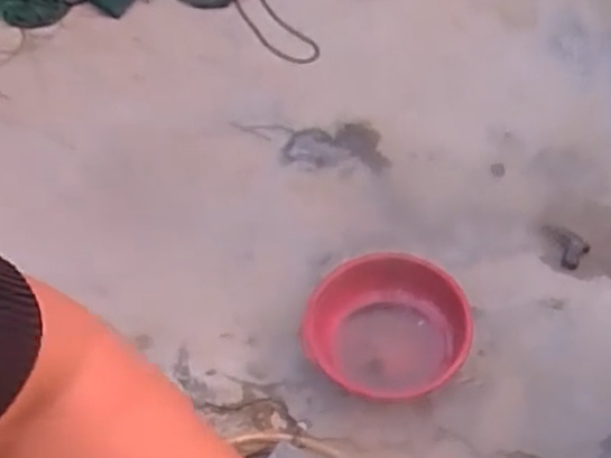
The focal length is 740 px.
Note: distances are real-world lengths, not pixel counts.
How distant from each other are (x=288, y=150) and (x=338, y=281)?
0.66 meters

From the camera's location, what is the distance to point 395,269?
70.28 inches

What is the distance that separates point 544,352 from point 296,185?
0.87m

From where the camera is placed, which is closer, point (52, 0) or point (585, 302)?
point (585, 302)

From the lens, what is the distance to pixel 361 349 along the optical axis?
1.72 m

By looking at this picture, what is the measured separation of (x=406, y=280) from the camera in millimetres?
1778

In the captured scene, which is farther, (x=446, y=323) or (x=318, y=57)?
(x=318, y=57)

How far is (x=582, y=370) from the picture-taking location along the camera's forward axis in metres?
1.78

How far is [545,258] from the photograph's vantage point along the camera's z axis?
6.392 ft

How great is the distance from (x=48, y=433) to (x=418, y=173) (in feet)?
6.55

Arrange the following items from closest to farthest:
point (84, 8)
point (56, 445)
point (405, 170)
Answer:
1. point (56, 445)
2. point (405, 170)
3. point (84, 8)

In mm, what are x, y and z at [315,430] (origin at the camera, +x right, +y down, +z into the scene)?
(24, 474, 1694)

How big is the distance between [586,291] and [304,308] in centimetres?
78.7

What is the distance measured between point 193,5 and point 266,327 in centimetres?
139.2

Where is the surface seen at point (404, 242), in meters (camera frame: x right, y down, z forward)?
(0.254, 0.036, 1.876)

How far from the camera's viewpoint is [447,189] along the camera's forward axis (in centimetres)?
219.7

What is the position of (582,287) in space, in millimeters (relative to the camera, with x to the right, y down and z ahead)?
(767, 159, 1969)

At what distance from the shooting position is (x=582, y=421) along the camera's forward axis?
1.71 m

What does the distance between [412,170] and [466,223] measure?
438 millimetres

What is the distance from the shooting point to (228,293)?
78.44 inches

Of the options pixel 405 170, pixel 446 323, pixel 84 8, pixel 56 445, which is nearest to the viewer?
pixel 56 445

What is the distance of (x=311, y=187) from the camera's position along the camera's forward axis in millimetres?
2186

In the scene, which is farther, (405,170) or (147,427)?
(405,170)
